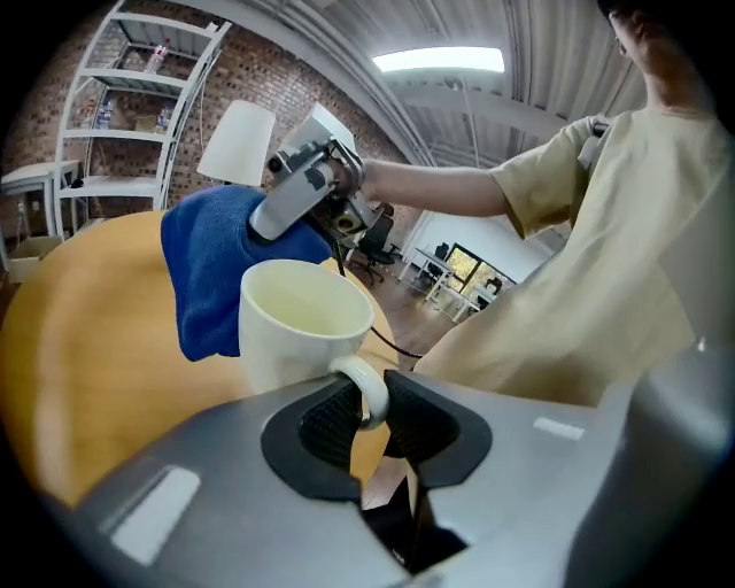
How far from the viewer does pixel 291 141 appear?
0.144m

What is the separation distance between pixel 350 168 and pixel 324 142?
38mm

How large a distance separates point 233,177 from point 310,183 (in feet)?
1.002

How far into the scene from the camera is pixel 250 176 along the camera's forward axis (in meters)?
0.300

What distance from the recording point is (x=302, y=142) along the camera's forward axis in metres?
0.145

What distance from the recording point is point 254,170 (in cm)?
30.1

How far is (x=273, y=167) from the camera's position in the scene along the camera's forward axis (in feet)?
0.519

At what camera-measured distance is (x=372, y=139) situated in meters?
2.429

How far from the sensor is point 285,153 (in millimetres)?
154

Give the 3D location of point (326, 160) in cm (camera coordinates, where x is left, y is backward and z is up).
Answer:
(4.3, -14.7, 12.9)

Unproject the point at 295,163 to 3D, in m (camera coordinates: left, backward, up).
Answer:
(0.080, -0.154, 0.134)

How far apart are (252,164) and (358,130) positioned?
113.91 inches

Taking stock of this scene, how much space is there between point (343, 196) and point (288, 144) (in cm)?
8.8

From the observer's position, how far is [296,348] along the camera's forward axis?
7.9 cm
